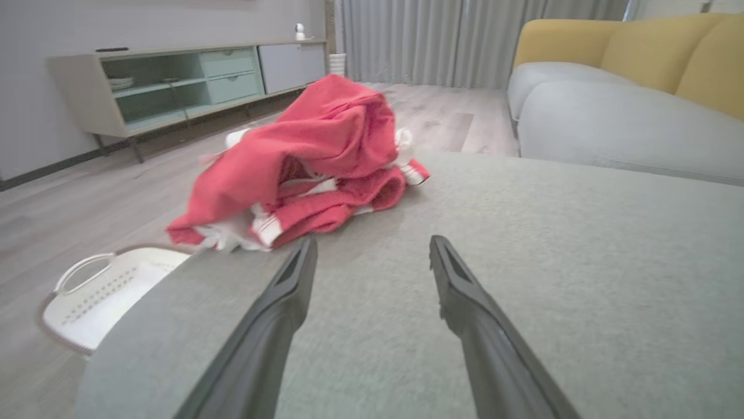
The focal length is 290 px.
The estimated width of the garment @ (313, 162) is 10 cm.
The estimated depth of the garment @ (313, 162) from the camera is 24 cm.
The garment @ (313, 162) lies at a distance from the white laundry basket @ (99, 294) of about 62 cm.
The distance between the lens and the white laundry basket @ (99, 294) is 55 cm.
